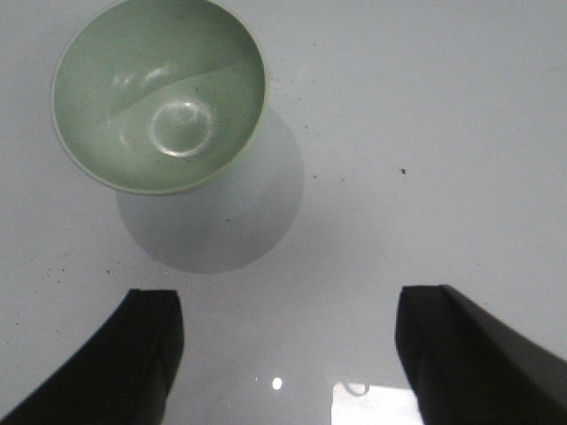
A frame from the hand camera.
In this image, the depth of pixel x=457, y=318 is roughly ten centimetres.
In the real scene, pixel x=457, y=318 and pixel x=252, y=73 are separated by twenty-four centimetres, point to point.
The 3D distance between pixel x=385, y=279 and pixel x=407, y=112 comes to twelve centimetres.
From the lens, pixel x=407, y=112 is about thirty-two centimetres away.
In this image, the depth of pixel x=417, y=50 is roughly thirty-three centimetres.
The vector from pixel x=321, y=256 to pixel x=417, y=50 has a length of seventeen centimetres.
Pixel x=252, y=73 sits thirty centimetres from the camera.
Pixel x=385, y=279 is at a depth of twenty-nine centimetres.
